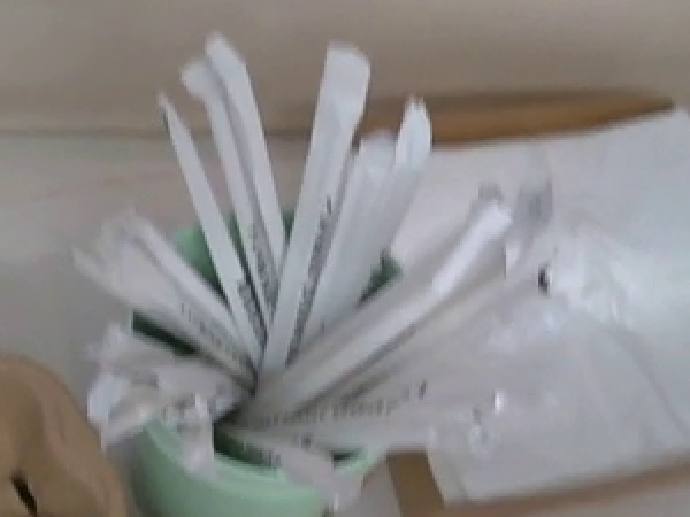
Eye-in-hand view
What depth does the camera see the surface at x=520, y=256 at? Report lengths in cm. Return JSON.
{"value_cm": 27.4}
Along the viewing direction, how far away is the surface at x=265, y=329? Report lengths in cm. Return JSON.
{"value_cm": 35.4}
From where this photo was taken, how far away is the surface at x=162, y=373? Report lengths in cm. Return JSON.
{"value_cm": 24.2}
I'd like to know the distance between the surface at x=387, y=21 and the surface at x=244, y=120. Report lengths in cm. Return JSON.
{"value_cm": 22.2}
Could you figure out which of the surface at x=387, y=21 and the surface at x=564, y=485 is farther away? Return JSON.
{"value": "surface at x=387, y=21"}
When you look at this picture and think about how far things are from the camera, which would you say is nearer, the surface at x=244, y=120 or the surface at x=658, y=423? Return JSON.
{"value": "surface at x=244, y=120"}
